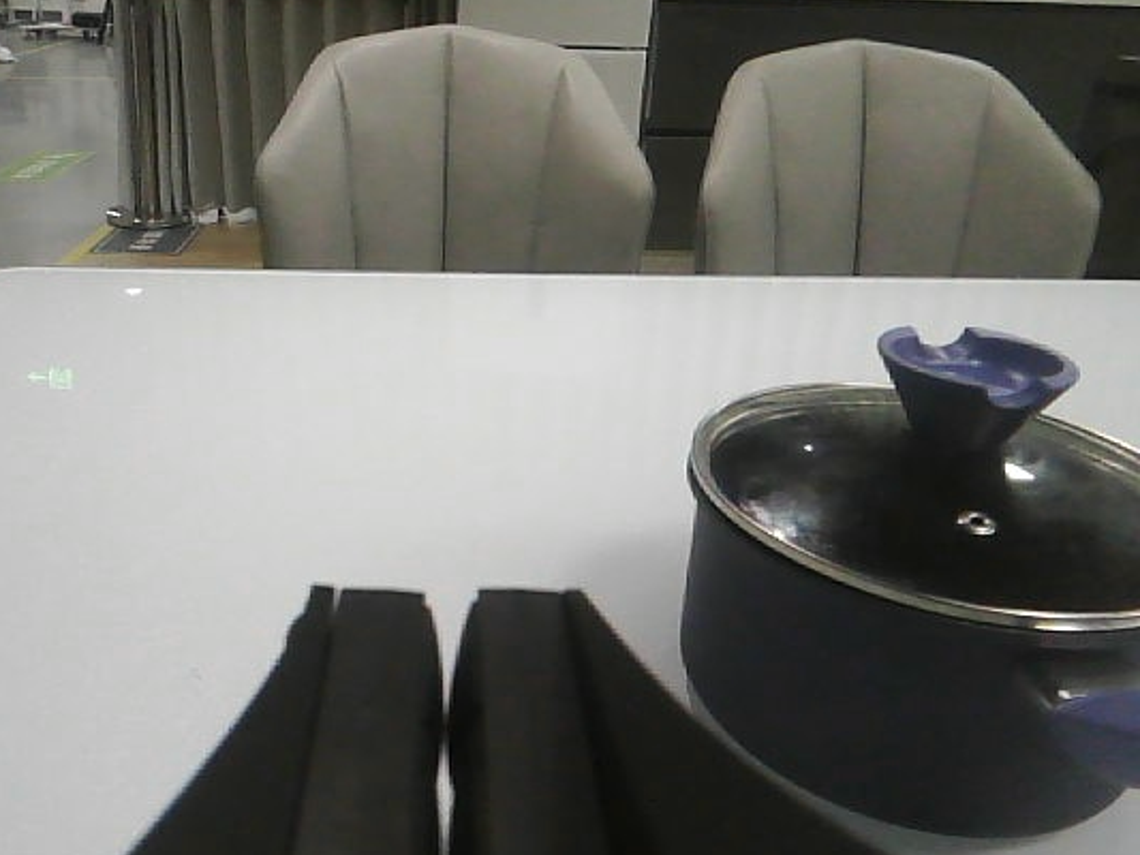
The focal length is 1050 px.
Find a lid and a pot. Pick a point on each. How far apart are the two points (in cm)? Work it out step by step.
Lid: at (1014, 531), depth ≈ 32.3 cm
Pot: at (910, 633), depth ≈ 30.7 cm
Offset in the image plane ≈ 4.8 cm
Depth offset = 32.3 - 30.7 = 1.6 cm
Straight-line distance = sqrt(offset in the image plane^2 + depth offset^2) = sqrt(4.8^2 + 1.6^2) = 5.1 cm
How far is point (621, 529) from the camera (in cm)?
50.5
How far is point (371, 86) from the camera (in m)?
1.272
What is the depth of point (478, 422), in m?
0.615
